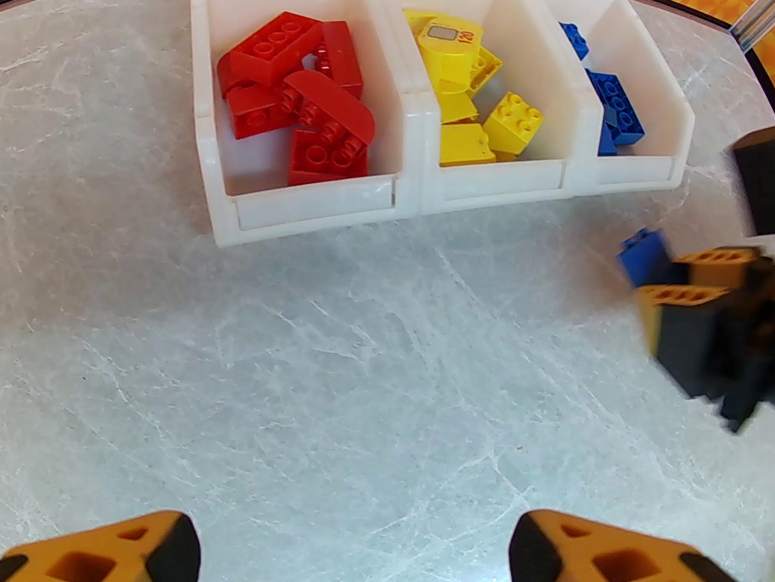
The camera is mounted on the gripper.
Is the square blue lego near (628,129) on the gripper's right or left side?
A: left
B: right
B: right

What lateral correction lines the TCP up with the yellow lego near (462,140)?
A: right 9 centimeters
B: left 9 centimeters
A: right 9 centimeters

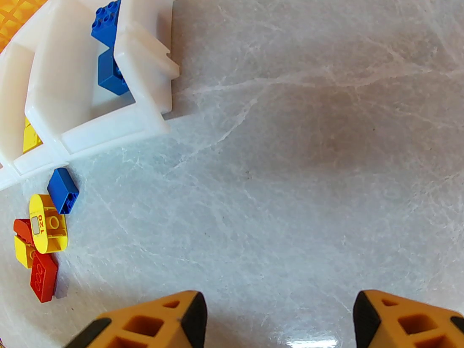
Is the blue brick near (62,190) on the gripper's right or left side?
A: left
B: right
A: left

